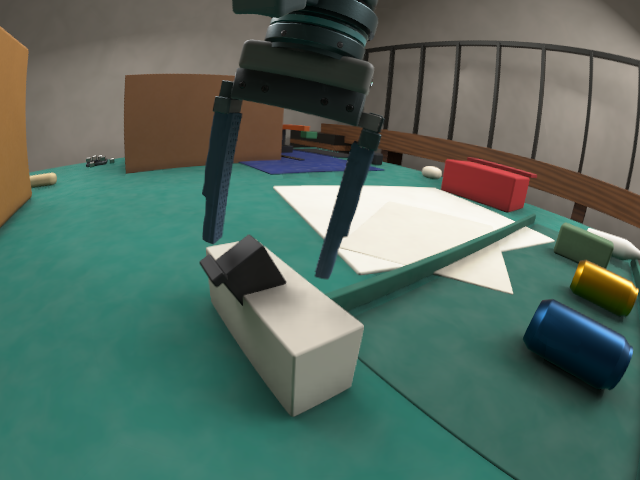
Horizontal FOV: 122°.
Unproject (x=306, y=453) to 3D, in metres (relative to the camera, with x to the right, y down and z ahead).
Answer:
(-0.009, 0.149, 0.172)

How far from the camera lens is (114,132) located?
2289 mm

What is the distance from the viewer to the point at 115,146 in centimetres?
234.5

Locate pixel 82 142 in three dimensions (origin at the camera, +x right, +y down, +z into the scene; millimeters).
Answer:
(-2262, -929, 2116)

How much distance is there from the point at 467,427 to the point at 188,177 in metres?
1.059

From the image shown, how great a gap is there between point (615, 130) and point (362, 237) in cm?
238.3

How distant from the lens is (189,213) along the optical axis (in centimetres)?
62.0

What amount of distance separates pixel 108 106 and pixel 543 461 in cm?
330.6

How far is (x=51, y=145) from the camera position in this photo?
1916mm

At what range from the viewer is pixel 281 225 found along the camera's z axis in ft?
1.941

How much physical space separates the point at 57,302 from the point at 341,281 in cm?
38.8

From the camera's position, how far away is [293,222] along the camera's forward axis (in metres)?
0.614

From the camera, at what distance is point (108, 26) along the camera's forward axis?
180.8 centimetres

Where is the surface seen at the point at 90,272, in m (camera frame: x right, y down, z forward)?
(-0.338, 0.048, 0.349)

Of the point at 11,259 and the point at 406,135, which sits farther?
the point at 406,135

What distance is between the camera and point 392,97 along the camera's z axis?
302.3 cm

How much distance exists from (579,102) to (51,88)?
449.6 centimetres

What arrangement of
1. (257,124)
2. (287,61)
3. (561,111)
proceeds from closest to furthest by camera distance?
(287,61), (257,124), (561,111)

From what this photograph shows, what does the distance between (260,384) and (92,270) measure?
1.063ft

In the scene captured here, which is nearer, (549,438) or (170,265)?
(549,438)

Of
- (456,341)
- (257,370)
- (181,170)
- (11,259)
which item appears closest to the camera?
(257,370)

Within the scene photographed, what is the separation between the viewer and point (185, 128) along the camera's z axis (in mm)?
1123

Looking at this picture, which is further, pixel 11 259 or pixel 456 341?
pixel 11 259
